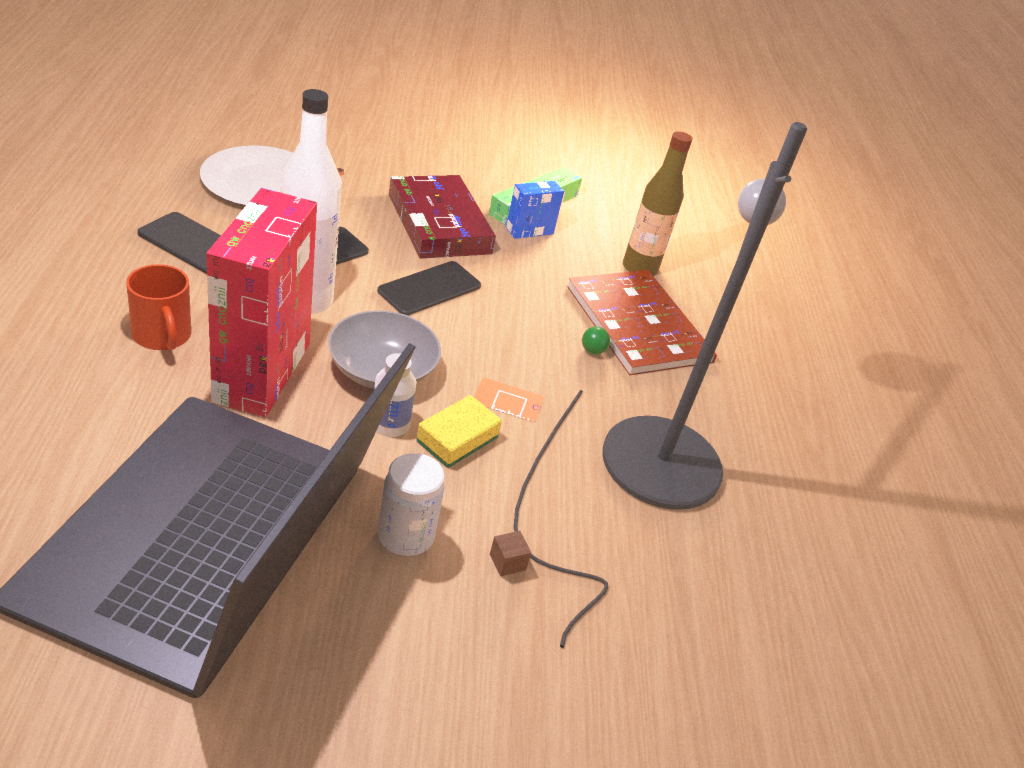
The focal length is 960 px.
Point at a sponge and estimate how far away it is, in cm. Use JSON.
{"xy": [458, 431], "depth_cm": 114.3}
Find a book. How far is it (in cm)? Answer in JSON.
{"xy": [639, 321], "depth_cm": 140.5}
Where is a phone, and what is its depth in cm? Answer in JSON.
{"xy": [428, 287], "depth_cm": 138.6}
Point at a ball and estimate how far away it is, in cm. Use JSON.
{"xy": [595, 340], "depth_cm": 132.5}
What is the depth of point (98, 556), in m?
0.948
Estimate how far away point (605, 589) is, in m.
1.041
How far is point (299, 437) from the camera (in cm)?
113.3
